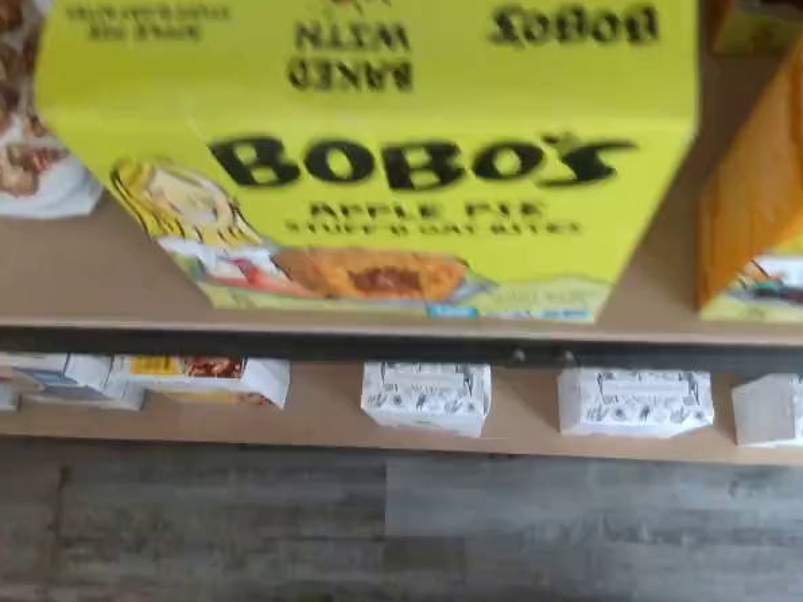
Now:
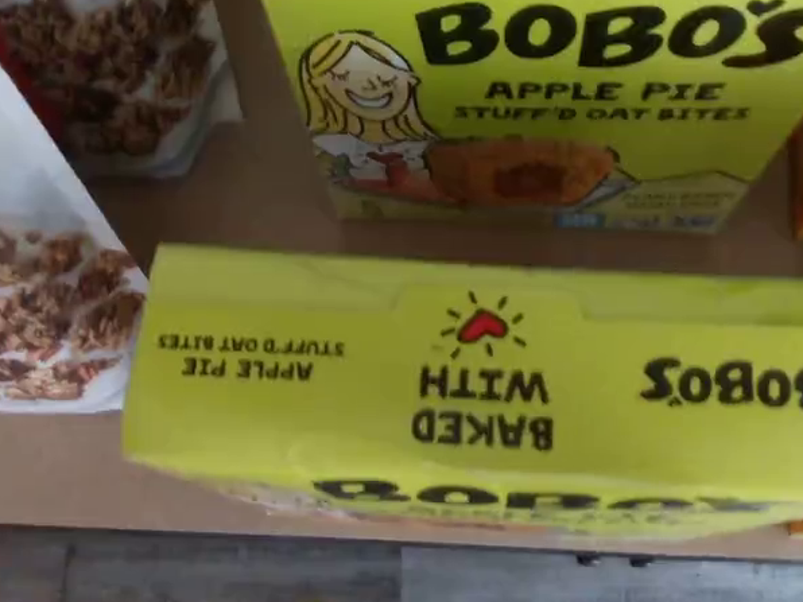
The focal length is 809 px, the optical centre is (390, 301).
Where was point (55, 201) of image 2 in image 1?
out of view
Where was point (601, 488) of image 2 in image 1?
[453, 125]
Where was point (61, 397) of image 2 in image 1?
[18, 191]
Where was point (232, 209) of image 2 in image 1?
hidden
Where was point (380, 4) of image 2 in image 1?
out of view
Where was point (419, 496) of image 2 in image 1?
[310, 175]
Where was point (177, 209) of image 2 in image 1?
hidden
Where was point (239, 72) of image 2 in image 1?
out of view
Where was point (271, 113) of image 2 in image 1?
out of view
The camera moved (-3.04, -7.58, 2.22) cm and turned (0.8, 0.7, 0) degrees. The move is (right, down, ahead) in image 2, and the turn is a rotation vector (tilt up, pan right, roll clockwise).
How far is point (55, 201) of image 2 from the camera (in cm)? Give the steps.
Same point in image 1: out of view, so can't triangulate
Depth by eye ≈ 22.2 cm
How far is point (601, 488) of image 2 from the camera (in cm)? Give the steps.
Same point in image 1: (453, 125)
Lens distortion: small
Corrected for the turn = (453, 125) rotated by (-0.8, -0.7, 0) degrees = (443, 137)
Parallax in y = 137 − 488 = -351 px
Pixels from centre = 137 − 301 = -164 px
Depth = (focal length × move down − pixels from centre × move ahead) ÷ parallax = (809 × (-7.58) − (-164) × 2.22) ÷ (-351) = (-6132.22 − (-364.08)) ÷ (-351) = -5768.14 ÷ (-351) = 16.4 cm
